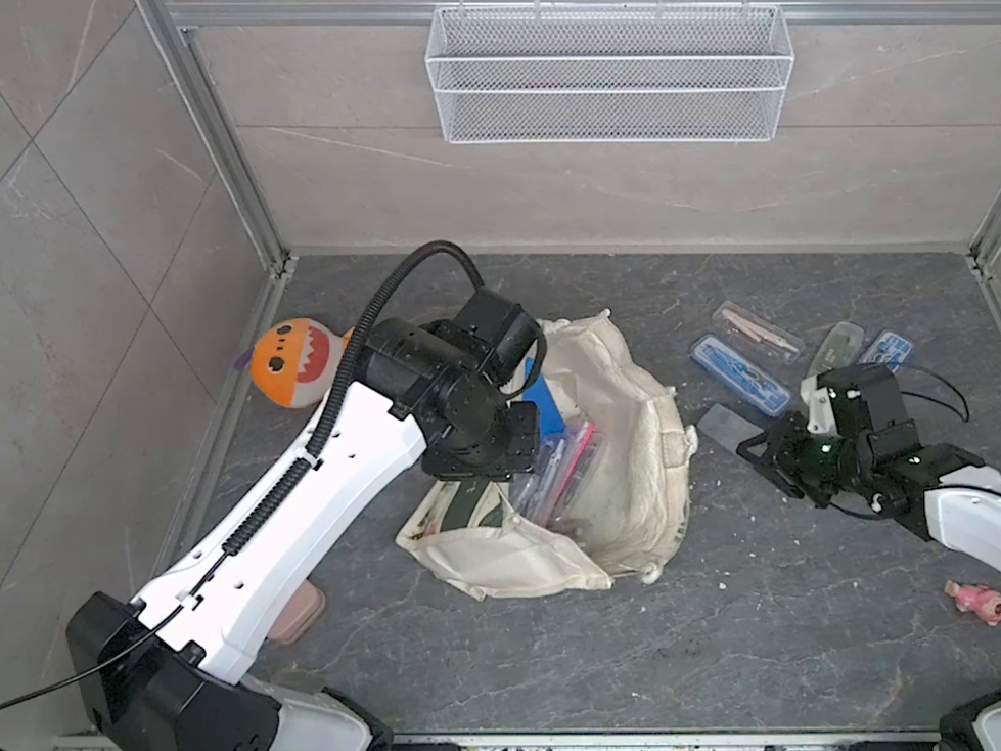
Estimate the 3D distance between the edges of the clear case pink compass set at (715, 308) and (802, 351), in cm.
14.3
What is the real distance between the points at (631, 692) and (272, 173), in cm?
89.8
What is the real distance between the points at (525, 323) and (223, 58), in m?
0.696
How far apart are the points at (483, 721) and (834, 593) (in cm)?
42.4
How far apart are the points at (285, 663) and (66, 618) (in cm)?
48.3
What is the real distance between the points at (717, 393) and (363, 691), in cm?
57.6
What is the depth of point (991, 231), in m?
1.224
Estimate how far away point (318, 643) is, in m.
0.845
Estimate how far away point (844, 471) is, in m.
0.737
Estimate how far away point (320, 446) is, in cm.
46.3
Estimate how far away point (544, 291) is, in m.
1.182
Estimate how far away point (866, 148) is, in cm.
111.5
